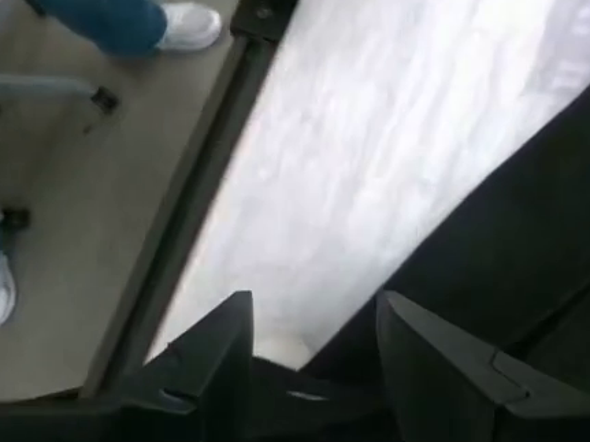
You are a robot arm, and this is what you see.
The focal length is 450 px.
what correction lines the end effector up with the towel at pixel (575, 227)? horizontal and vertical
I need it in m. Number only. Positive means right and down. [+0.080, -0.009]
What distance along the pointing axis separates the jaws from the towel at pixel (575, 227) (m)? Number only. 0.029
